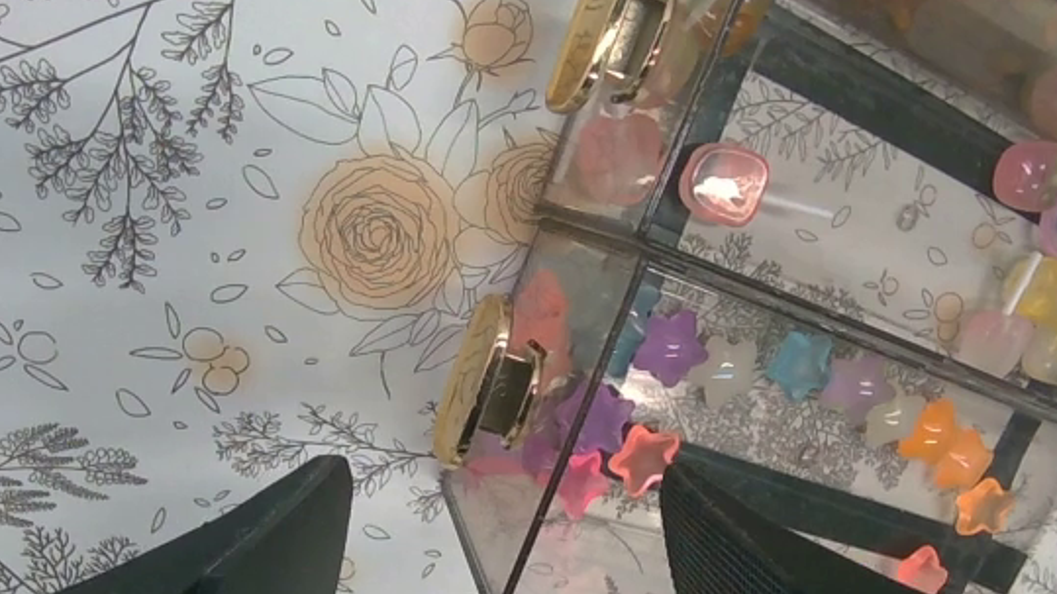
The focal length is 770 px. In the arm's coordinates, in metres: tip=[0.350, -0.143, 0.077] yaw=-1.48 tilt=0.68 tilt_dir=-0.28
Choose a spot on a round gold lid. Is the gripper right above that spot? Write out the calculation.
Round gold lid: at (597, 20)
Going straight down, the gripper lands at: (468, 438)
Gap right in the picture ≈ 0.026 m
Gap up in the picture ≈ 0.088 m
Picture right, in the arm's axes = (cos(yaw), sin(yaw)) = (cos(-1.48), sin(-1.48)) = (0.091, -0.996)
Picture up, in the arm's axes = (-sin(yaw), cos(yaw)) = (0.996, 0.091)
Move = gap right * picture right + gap up * picture up = 0.026 * (0.091, -0.996) + 0.088 * (0.996, 0.091) = (0.090, -0.018) m
New position = tip + move = (0.350, -0.143) + (0.090, -0.018) = (0.440, -0.161) m
Length of the move = sqrt(0.090^2 + (-0.018)^2) = 0.092 m
Lined up (within 0.02 m)? 0.092 >= 0.02, so no
